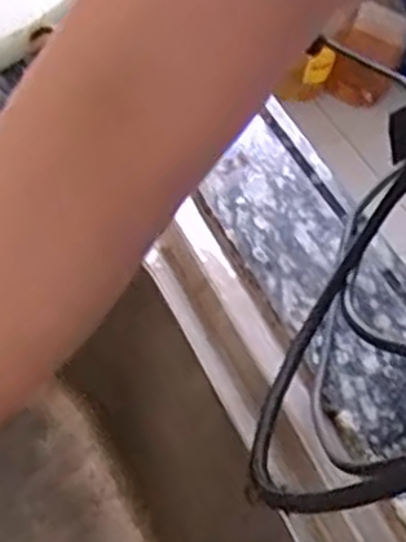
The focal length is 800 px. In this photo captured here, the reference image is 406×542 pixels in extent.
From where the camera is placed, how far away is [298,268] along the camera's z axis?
17.08 inches

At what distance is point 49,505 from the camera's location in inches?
20.26

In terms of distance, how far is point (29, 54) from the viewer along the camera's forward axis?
515 millimetres

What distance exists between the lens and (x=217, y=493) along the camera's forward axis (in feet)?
1.696

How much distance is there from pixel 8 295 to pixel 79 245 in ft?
0.104

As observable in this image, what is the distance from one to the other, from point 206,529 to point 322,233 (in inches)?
7.96

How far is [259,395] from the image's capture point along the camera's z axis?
1.337 feet

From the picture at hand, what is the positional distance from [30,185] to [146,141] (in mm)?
42

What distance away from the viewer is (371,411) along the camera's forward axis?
0.382 metres

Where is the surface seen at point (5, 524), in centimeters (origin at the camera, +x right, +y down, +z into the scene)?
(-12.6, 16.2, 50.3)

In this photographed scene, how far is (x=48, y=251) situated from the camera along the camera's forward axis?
28.0 cm

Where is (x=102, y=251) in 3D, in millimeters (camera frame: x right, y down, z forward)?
(-37, -7, 290)

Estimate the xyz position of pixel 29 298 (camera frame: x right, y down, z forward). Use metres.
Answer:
(-0.063, 0.010, 0.287)

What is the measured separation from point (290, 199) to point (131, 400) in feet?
0.534

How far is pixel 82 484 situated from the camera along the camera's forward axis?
1.727ft

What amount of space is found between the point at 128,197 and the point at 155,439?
27.1cm

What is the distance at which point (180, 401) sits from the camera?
0.524 m
